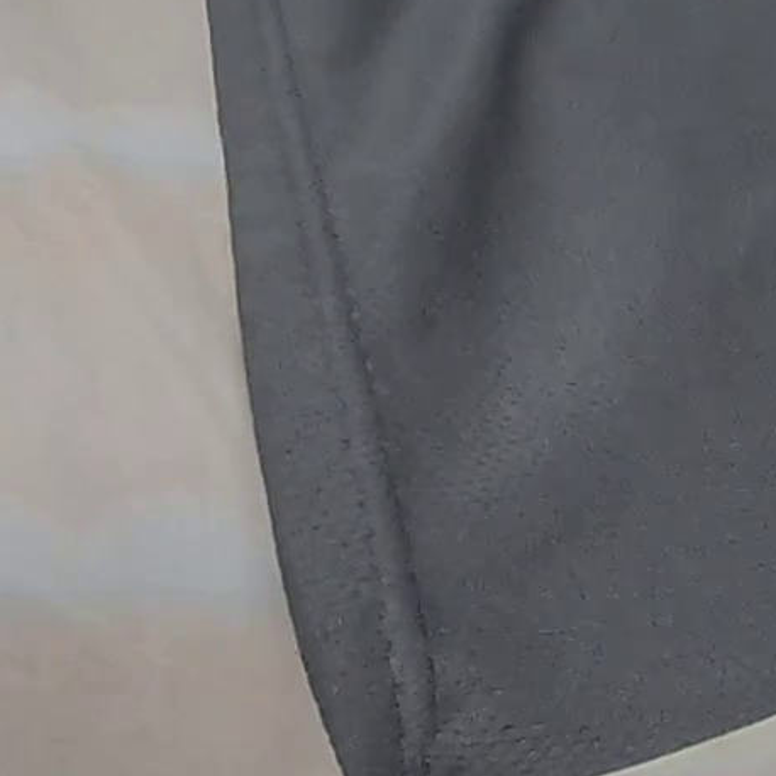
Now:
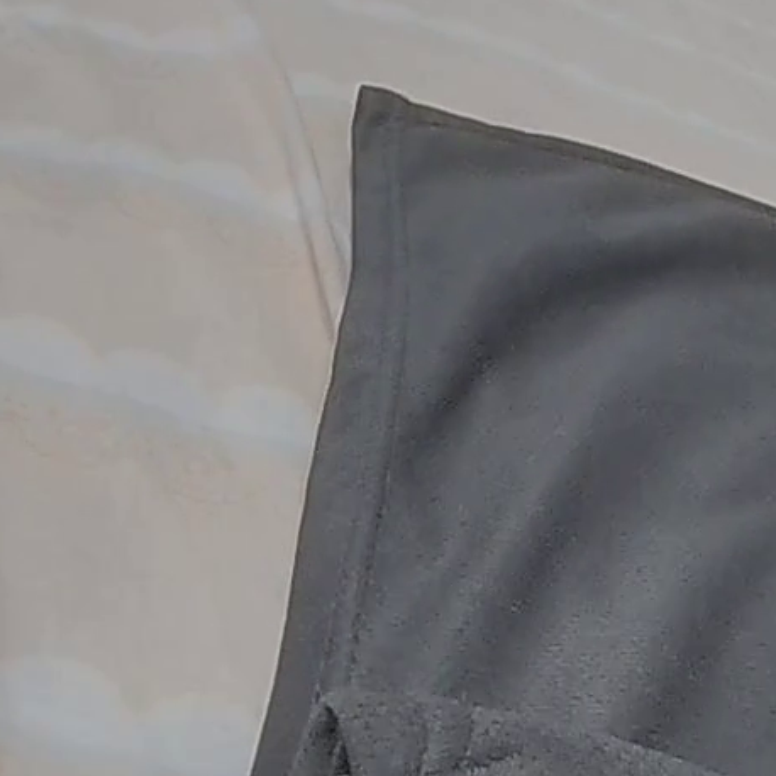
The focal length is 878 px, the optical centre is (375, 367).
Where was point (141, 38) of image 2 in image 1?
out of view
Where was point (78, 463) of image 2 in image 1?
out of view
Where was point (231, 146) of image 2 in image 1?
out of view
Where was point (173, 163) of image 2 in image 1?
out of view
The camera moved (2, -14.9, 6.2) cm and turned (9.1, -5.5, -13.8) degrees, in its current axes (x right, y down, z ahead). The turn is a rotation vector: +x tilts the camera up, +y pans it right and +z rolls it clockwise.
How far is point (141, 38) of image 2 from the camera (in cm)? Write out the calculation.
Match in image 1: out of view, so can't triangulate
Estimated depth ≈ 29.5 cm
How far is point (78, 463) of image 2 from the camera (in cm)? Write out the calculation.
Match in image 1: out of view, so can't triangulate
Estimated depth ≈ 18.1 cm
